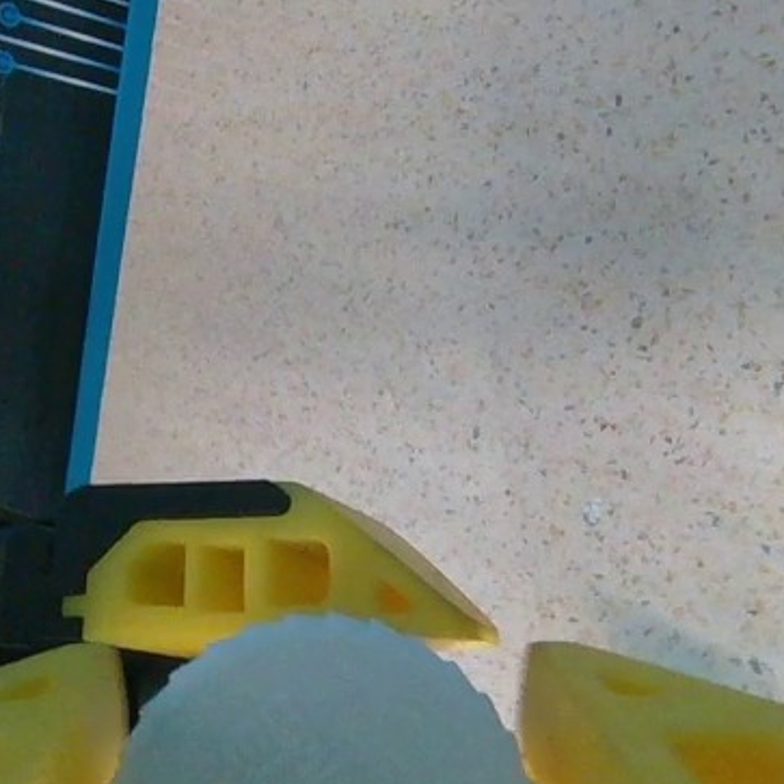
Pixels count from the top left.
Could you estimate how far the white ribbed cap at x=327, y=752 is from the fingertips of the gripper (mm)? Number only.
15
